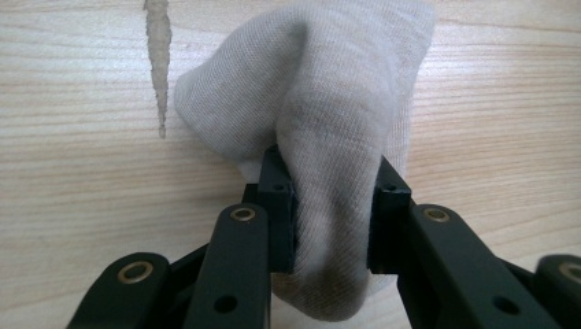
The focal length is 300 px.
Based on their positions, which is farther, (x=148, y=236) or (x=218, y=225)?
(x=148, y=236)

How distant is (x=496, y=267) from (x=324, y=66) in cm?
5.9

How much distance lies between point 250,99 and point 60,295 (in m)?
0.099

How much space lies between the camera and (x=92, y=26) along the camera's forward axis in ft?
0.332

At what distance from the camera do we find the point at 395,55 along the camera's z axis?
0.098 meters

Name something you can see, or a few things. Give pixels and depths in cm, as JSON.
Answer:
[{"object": "sock", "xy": [329, 124], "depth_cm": 7.7}]

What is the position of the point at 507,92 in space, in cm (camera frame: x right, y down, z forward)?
(10.0, -3.3, 13.4)

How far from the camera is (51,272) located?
105 mm

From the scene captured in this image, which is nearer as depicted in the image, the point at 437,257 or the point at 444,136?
the point at 437,257

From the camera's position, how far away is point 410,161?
12.8 cm

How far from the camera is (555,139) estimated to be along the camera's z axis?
14.1 centimetres

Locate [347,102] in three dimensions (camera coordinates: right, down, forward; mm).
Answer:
(15, -16, 76)

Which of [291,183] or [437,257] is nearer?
[437,257]

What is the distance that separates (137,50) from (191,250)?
76 millimetres

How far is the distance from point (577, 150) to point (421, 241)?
137 millimetres

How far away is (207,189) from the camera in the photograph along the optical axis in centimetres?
11.3

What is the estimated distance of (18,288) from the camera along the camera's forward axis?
0.103 m

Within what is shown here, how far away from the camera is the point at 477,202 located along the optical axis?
136 millimetres
